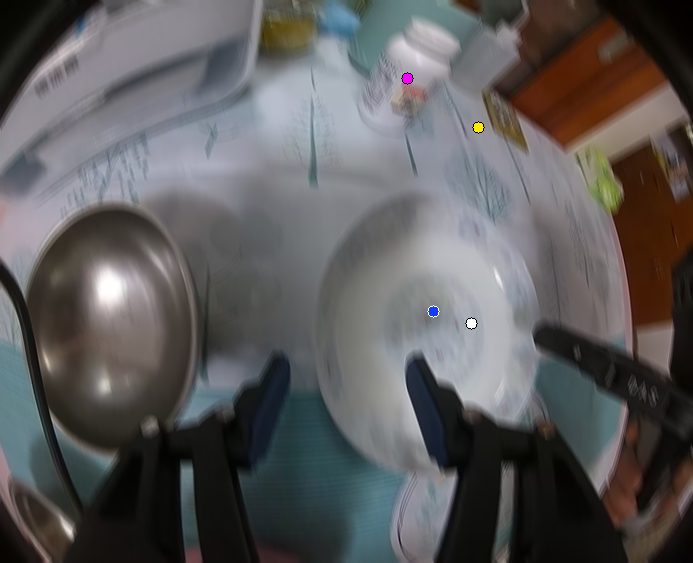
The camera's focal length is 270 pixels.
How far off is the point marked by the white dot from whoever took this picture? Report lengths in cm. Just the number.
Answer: 18.4
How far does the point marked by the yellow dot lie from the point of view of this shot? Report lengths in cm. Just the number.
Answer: 24.5
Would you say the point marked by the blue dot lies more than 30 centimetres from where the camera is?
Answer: No
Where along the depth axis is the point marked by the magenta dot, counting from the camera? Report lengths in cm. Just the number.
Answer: 13.8
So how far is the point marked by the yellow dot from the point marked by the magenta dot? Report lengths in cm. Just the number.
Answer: 16.5
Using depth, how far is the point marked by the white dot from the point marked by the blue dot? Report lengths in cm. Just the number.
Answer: 3.6
